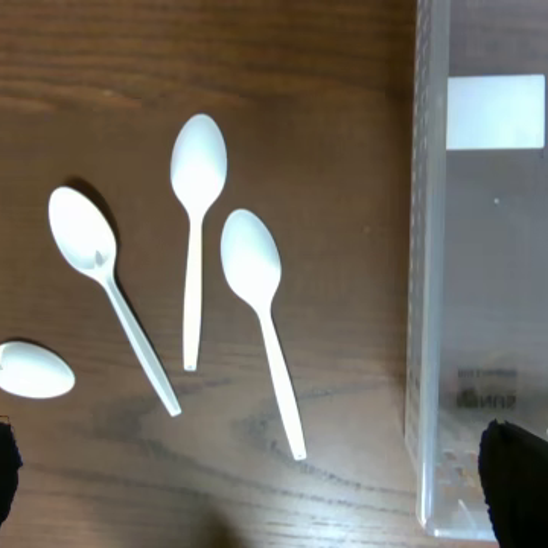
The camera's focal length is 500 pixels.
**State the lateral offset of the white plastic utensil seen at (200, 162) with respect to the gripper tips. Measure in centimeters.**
Left by 2.7 centimeters

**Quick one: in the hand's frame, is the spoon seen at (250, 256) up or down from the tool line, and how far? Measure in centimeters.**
Down by 5.9 centimeters

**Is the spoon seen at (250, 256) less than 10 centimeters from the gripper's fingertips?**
No

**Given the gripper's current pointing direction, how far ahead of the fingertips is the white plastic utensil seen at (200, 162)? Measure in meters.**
About 0.249 meters

